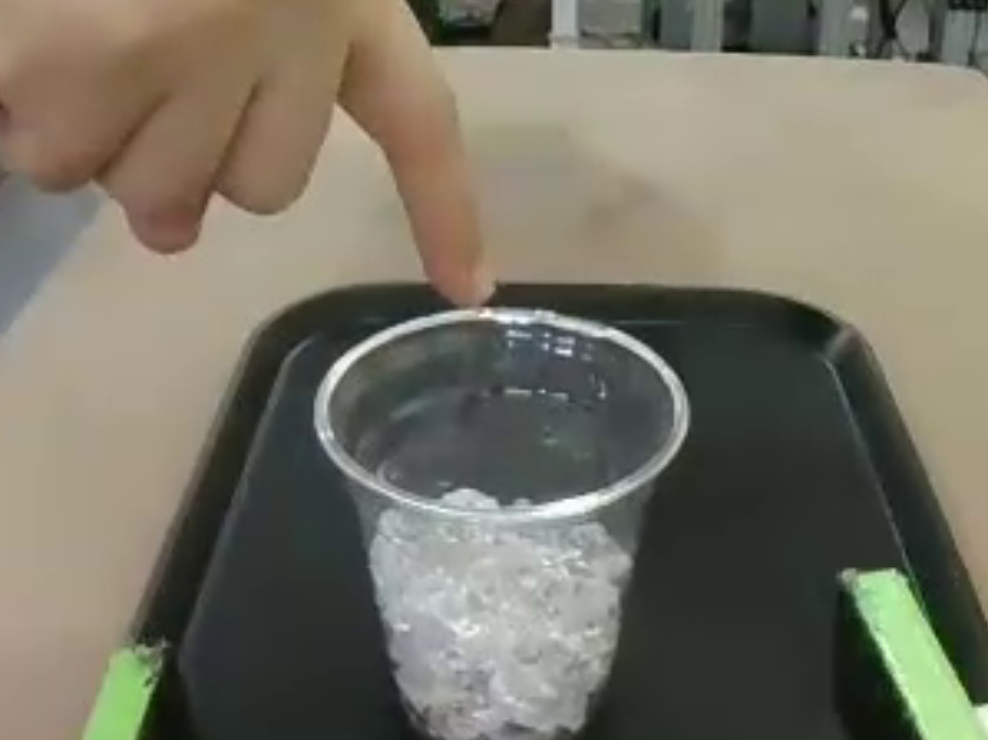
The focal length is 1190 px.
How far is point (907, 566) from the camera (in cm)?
39.9
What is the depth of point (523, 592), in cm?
28.6
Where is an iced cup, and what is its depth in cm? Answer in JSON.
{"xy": [500, 520], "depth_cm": 26.5}
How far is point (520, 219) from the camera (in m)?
0.635
